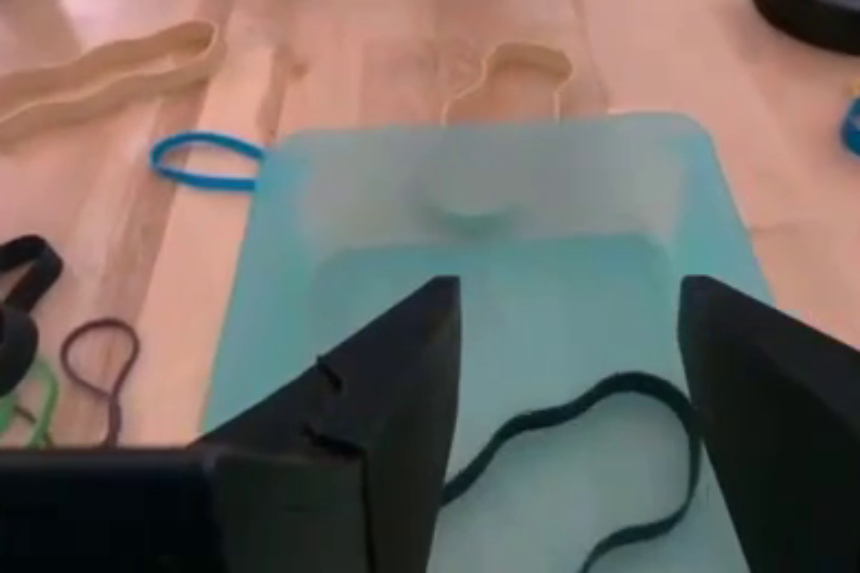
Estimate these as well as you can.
### How would the gripper need to translate, in its own coordinates, for its tips to touch the black strap near (643, 385) in millimetres?
right 46mm; down 119mm; forward 141mm

